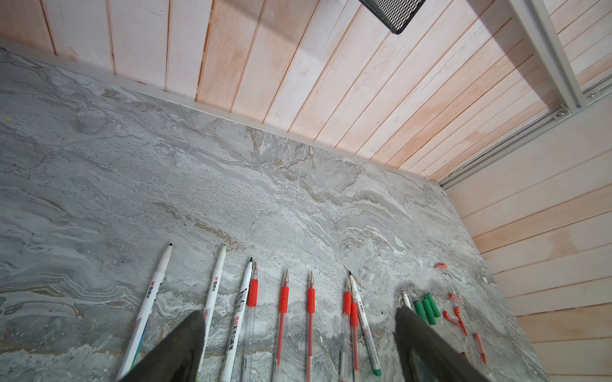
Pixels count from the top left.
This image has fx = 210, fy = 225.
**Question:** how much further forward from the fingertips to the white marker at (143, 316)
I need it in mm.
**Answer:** 70

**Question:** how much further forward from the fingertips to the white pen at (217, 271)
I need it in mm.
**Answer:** 127

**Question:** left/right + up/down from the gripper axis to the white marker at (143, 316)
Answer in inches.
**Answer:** left by 5.8, then down by 3.9

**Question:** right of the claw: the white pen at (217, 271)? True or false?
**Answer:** false

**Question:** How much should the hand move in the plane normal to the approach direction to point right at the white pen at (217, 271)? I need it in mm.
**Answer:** left by 98, then down by 102

